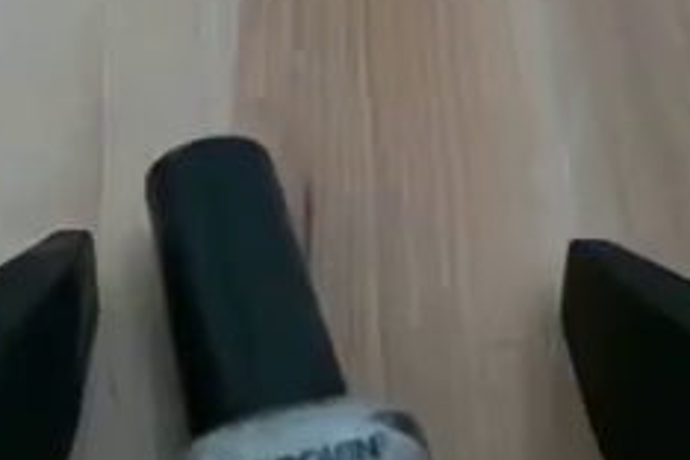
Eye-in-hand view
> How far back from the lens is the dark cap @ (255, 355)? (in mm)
94 millimetres
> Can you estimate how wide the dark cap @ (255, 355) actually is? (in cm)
1.5 centimetres
